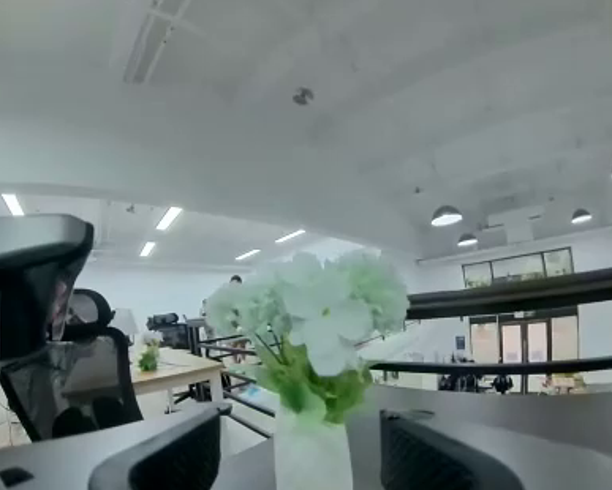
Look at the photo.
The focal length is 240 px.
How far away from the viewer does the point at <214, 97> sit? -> 2.65 metres.
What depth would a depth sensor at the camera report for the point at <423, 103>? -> 3.07 metres.
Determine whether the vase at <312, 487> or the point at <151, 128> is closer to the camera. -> The vase at <312, 487>.
